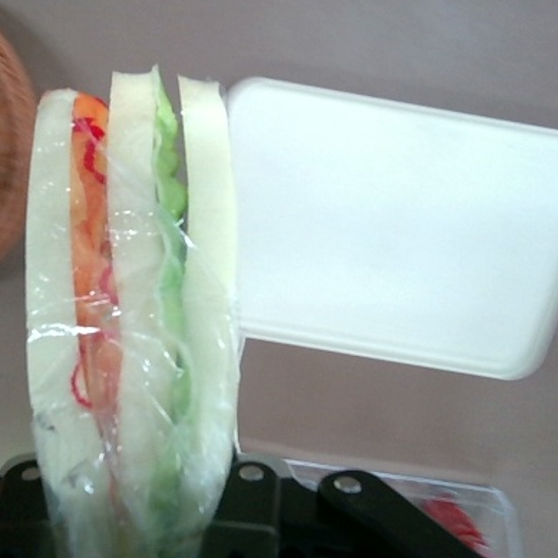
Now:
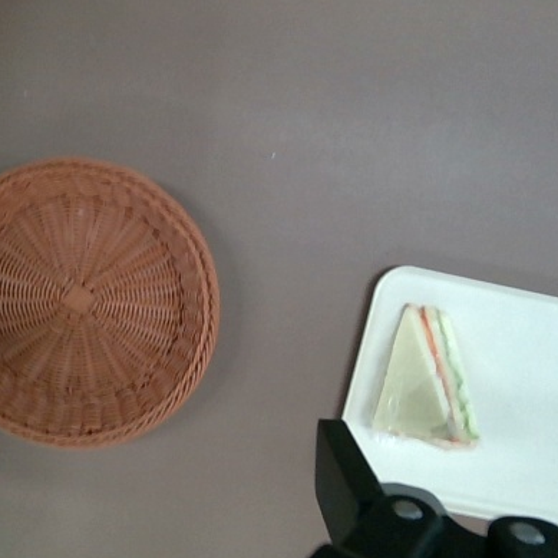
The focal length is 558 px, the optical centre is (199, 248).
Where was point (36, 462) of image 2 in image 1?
out of view
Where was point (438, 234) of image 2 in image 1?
[298, 39]
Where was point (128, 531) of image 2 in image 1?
[1, 370]
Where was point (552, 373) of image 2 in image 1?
[436, 197]
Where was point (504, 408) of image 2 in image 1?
[381, 237]
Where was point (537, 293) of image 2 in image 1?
[416, 105]
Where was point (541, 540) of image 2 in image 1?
on the gripper
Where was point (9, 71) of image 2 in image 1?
out of view
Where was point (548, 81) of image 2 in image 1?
out of view
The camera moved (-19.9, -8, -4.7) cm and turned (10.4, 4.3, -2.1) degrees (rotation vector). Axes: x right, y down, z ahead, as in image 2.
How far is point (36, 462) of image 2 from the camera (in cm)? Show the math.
In image 1: out of view, so can't triangulate
Depth by eye: about 61.9 cm
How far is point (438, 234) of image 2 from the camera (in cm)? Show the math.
In image 1: (298, 39)
Lens distortion: small
With the camera's turn undone = (298, 39) rotated by (-10.4, -4.3, 2.1) degrees = (257, 153)
Parallax in x = 257 - 438 = -181 px
Pixels from centre = 257 - 199 = 58 px
Depth = (focal length * move right - pixels from centre * move ahead) / parallax = (558 * (-19.9) - 58 * (-4.7)) / (-181) = (-11104.2 - (-272.6)) / (-181) = -10831.6 / (-181) = 59.8 cm
